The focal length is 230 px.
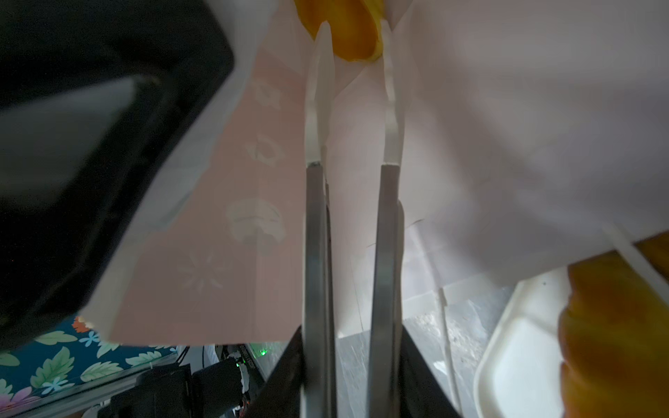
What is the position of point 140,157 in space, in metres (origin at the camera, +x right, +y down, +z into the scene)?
(-0.047, -0.009, 0.052)

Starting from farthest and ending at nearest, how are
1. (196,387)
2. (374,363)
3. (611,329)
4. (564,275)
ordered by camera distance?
(196,387) → (564,275) → (611,329) → (374,363)

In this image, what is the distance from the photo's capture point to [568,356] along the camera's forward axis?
0.348 feet

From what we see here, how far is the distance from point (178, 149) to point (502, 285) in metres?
0.181

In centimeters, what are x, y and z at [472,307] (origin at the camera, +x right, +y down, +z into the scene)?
(8.5, 6.8, 16.3)

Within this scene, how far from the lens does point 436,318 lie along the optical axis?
179 millimetres

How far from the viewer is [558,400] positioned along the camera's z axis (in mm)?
130

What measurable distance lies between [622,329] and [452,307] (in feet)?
0.297

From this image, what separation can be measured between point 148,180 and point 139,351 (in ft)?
2.450

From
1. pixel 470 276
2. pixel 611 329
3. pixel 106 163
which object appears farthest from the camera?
pixel 470 276

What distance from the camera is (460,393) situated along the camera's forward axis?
0.544 ft

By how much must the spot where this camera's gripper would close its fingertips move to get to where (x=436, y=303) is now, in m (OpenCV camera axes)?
(0.068, 0.022, 0.085)

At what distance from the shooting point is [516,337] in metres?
0.143

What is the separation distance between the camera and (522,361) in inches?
5.56

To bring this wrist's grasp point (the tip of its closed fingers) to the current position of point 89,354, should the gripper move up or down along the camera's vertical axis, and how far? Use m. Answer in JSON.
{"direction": "down", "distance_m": 0.245}

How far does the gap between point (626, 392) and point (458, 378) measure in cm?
10.2

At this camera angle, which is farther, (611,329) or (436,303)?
(436,303)

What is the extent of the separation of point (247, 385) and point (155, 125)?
404 millimetres

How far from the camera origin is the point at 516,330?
0.470 feet

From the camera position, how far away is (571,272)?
0.400 feet

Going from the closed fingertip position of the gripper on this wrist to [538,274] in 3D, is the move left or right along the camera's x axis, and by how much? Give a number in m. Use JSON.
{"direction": "right", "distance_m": 0.112}

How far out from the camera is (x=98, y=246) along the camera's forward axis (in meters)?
0.059

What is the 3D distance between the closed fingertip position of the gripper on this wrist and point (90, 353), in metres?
0.711

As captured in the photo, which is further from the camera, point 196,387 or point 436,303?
point 196,387

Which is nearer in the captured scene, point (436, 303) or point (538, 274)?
point (538, 274)

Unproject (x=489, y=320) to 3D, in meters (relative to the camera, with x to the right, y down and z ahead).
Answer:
(0.093, 0.074, 0.156)

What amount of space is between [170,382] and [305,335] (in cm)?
33.5
